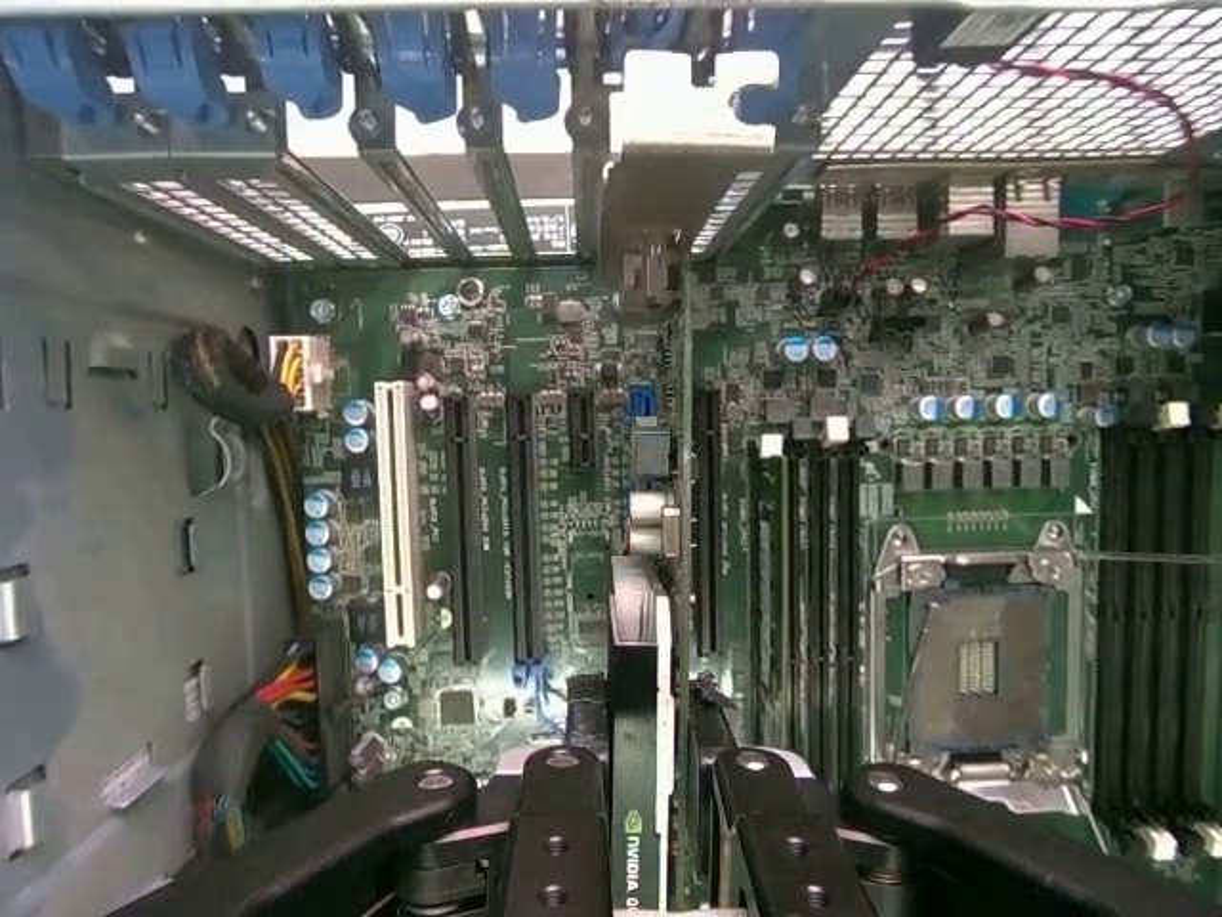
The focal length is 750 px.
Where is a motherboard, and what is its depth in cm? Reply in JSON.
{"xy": [944, 447], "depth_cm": 25.8}
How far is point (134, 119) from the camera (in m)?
0.137
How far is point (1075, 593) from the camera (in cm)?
26.2
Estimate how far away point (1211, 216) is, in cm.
23.3
